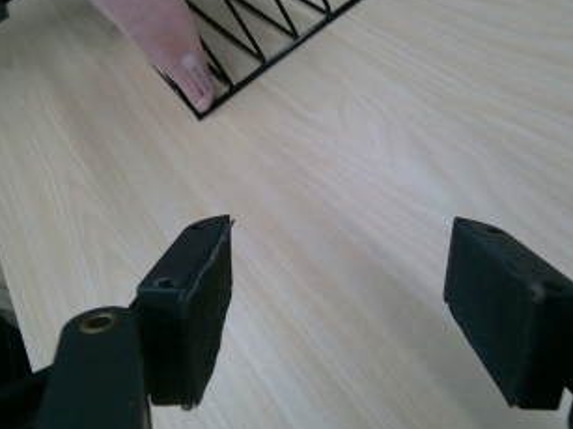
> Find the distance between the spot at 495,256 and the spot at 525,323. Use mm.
15
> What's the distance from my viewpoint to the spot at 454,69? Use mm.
246
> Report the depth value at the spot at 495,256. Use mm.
80
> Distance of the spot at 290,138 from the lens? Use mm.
260
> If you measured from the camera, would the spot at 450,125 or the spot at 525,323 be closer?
spot at 525,323
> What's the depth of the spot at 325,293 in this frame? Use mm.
206
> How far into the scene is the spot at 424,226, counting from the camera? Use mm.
206
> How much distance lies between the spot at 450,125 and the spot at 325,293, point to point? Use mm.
120
